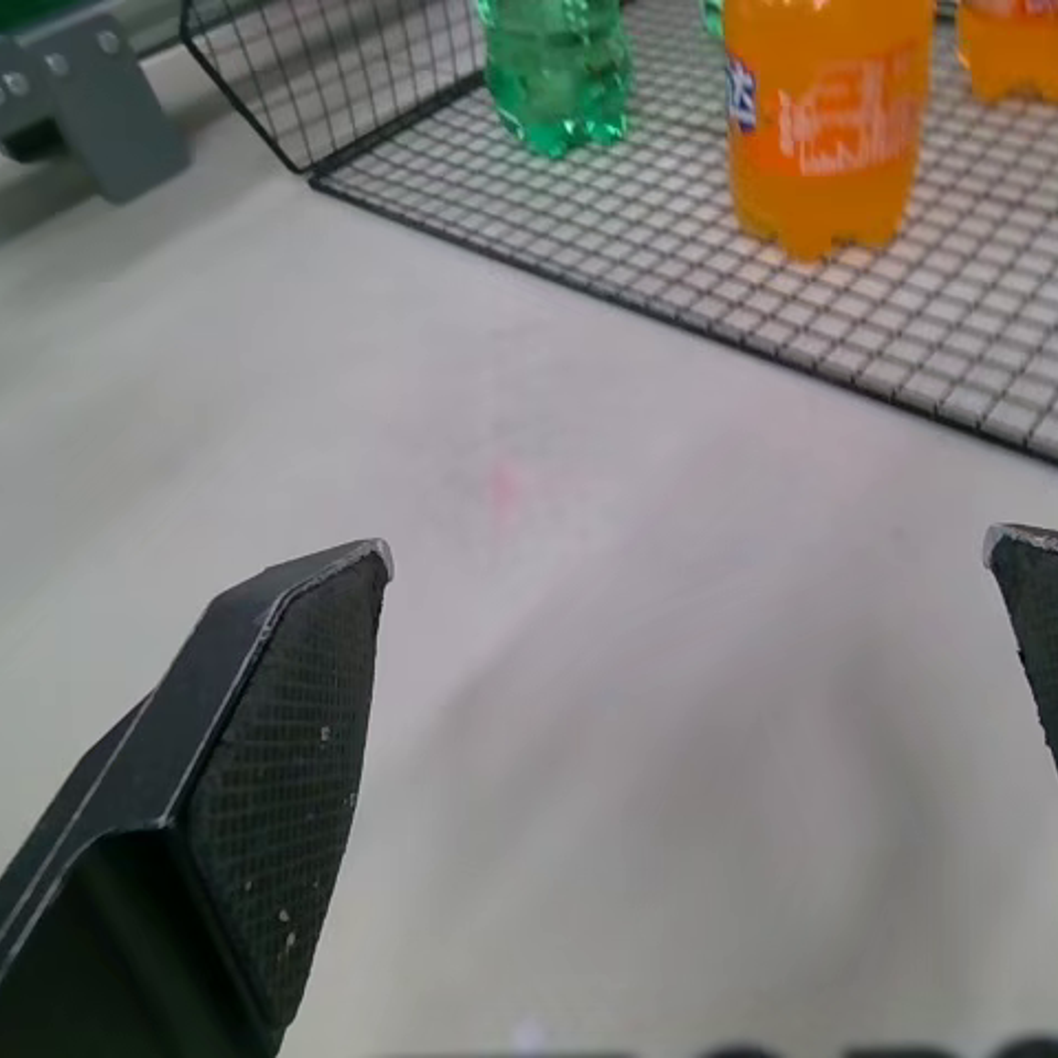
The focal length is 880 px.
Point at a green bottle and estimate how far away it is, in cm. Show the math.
Pixel: (558, 54)
Edges: (488, 79), (629, 79)
Size in pixels = 629 - 488 = 141 px
Physical size ~ 5.8 cm
Depth = focal length * physical size / size in pixels = 880 * 5.8 / 141 = 36.2 cm
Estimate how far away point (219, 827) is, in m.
0.061
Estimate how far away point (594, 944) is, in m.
0.152
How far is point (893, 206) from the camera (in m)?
0.284
